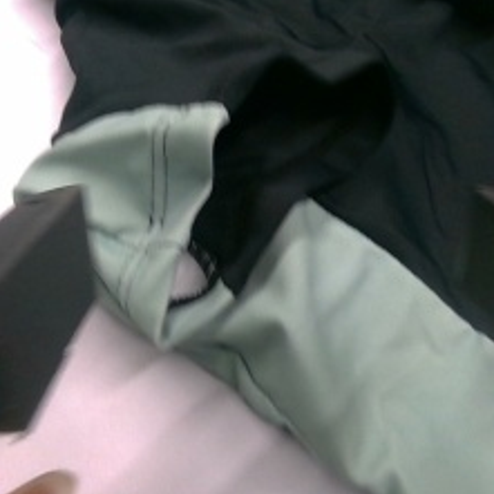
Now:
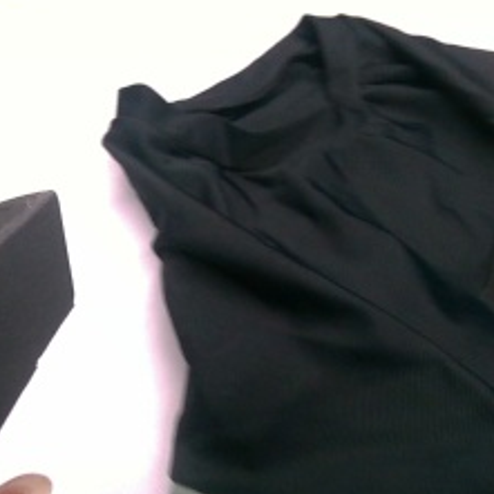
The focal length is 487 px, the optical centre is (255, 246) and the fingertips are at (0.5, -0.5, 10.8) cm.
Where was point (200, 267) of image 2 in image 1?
[92, 12]
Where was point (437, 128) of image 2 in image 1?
out of view
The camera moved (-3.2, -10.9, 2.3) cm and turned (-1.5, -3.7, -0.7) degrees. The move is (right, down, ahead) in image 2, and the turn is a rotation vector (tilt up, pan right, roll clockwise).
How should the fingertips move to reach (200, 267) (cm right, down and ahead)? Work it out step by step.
Same point in image 1: (92, 12)
Lens distortion: small
With the camera's turn undone = (92, 12) rotated by (1.5, 3.7, 0.7) degrees = (127, -1)
Shift in y = -1 − 267 = -268 px
Pixels from centre = -1 − 246 = -247 px
Depth = (focal length × move down − pixels from centre × move ahead) / shift = (487 × (-10.9) − (-247) × 2.3) / (-268) = (-5308.3 − (-568.1)) / (-268) = -4740.2 / (-268) = 17.7 cm
Right of the camera = (x − centre x) × depth / focal length = (200 − 255) × 17.7 / 487 = -2.0 cm
Down from the camera = (y − centre y) × depth / focal length = (267 − 246) × 17.7 / 487 = 0.8 cm
Offset = (right, down, depth) − fingertips = (-2.0, 0.8, 17.7) − (0.5, -0.5, 10.8) = (-2.5, 1.3, 6.9) cm
Between the fingers? no
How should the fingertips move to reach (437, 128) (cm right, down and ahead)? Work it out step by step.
Same point in image 1: out of view, so can't triangulate
Depth by eye ≈ 24.0 cm
Right of the camera = (x − centre x) × depth / focal length = (437 − 255) × 24.0 / 487 = 9.0 cm
Down from the camera = (y − centre y) × depth / focal length = (128 − 246) × 24.0 / 487 = -5.8 cm
Offset = (right, down, depth) − fingertips = (9.0, -5.8, 24.0) − (0.5, -0.5, 10.8) = (8.5, -5.3, 13.2) cm
Between the fingers? no
